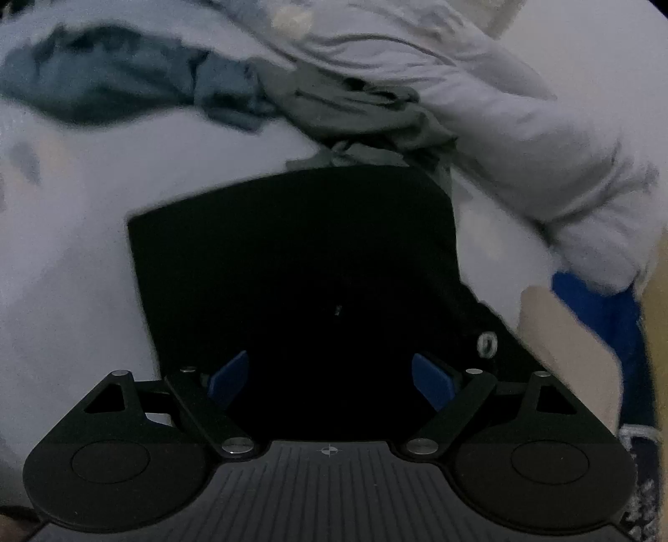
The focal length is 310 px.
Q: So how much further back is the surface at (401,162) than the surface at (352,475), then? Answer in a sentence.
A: The gap is 31.0 cm.
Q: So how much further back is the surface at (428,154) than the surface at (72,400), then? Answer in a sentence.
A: The gap is 27.1 cm.
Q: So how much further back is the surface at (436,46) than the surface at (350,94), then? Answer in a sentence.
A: The gap is 15.1 cm.
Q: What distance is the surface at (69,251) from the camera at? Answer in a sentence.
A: That's 15.8 cm.
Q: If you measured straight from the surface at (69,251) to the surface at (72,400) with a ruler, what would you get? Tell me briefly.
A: About 10.0 cm apart.
